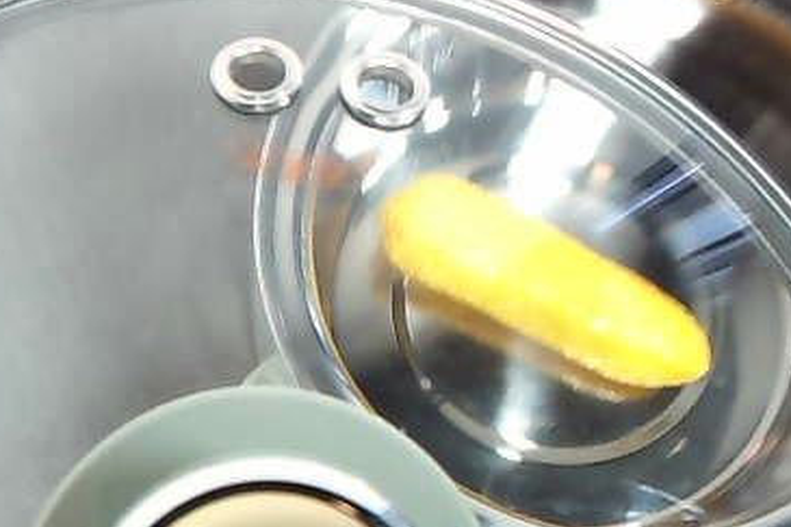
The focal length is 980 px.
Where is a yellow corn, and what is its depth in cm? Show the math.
Pixel: (456, 239)
Opposite edges: (386, 203), (707, 366)
Apparent size = √((707 − 386)² + (366 − 203)²) = 360 px
True size ≈ 13.3 cm
Distance from the camera = focal length × true size ÷ apparent size = 980 × 13.3 ÷ 360 = 36.2 cm
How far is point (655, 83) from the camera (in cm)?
19.7
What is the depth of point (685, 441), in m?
0.369
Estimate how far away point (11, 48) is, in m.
0.512
